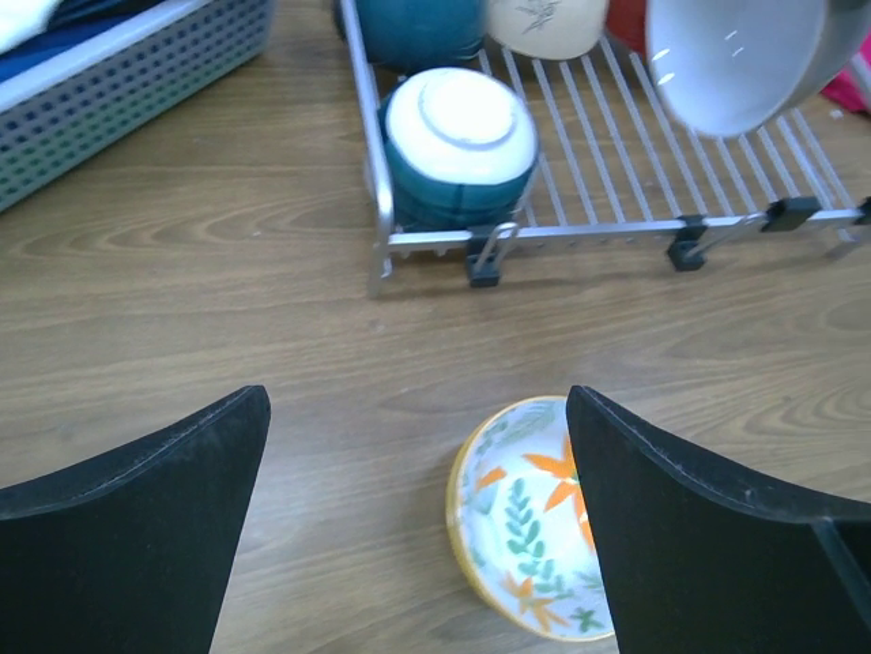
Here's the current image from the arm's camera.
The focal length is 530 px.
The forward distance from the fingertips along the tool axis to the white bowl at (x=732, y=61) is 219 millimetres.
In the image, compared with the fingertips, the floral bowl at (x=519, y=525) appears lower.
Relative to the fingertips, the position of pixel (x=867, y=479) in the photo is lower.
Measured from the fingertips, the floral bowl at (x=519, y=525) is 192 millimetres away.
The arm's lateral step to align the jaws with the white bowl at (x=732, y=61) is 168 millimetres right.
